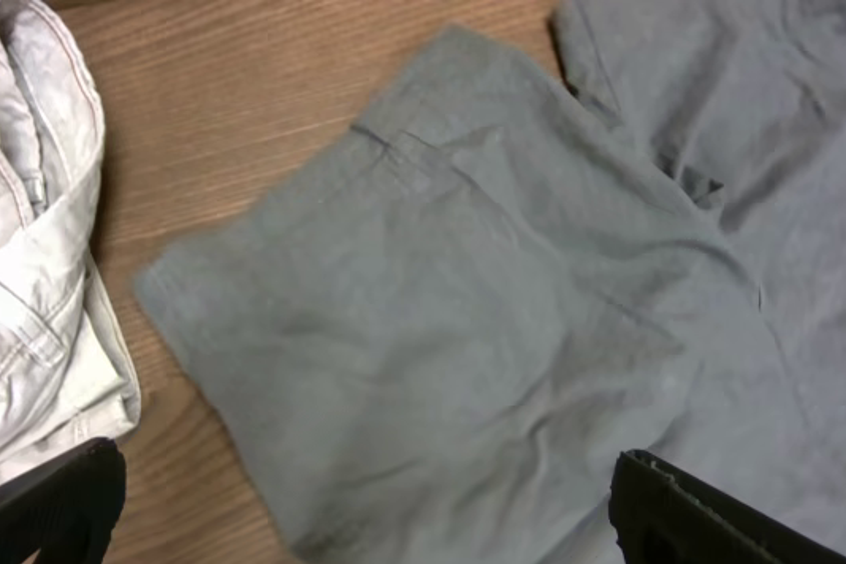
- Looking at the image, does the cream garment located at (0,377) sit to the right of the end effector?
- Nope.
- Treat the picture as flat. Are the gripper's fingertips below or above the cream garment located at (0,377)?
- Below.
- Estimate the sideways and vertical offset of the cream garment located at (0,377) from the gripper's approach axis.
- Left: 16.0 cm, down: 6.1 cm.
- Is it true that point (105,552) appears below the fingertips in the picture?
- Yep.
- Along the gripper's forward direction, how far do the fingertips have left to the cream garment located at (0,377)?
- Roughly 11.0 cm.
